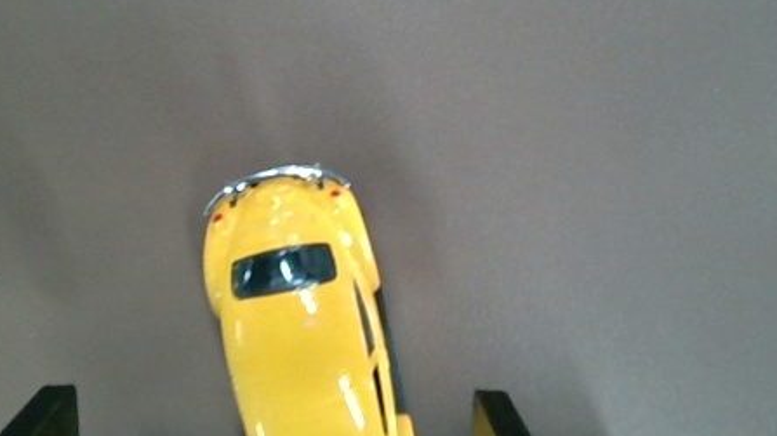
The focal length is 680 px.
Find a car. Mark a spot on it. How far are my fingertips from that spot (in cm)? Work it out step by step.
Where the fingertips would meet: at (281, 405), depth ≈ 16.4 cm
Car: at (289, 261), depth ≈ 17.1 cm
Forward = object depth − fingertip depth = 17.1 − 16.4 = 0.7 cm
Right of the fingertips ≈ 0.2 cm
Down from the fingertips ≈ -3.4 cm
Distance = √(forward² + right² + down²) = √(0.7² + 0.2² + (-3.4)²) = 3.5 cm
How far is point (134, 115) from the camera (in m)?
0.194
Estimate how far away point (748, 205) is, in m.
0.193
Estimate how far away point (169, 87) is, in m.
0.193
